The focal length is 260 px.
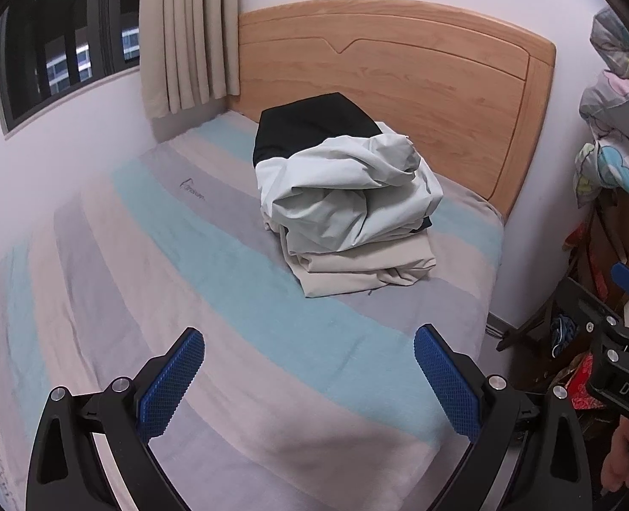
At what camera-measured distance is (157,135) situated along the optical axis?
1.024 m

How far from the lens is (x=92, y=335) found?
1.229 feet

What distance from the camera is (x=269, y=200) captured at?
36.9 centimetres

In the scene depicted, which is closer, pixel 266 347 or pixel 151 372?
pixel 151 372

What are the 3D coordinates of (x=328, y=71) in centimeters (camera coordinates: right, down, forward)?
(5.2, -65.2, 76.6)

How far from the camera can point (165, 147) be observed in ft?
3.069

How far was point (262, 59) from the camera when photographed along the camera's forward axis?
0.868 m

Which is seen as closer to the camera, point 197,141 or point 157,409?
point 157,409

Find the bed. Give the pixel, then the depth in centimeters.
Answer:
(183,320), 43.5 centimeters

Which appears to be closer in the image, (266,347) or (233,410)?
(233,410)

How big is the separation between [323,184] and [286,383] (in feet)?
0.976

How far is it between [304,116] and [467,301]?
504 mm

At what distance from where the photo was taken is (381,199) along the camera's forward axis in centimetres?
42.2

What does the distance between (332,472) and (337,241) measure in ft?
1.175

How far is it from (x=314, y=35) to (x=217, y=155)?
57.6cm

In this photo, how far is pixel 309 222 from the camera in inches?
15.02

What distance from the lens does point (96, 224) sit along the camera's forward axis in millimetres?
590

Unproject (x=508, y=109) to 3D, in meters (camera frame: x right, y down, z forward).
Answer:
(0.548, -0.411, 0.502)
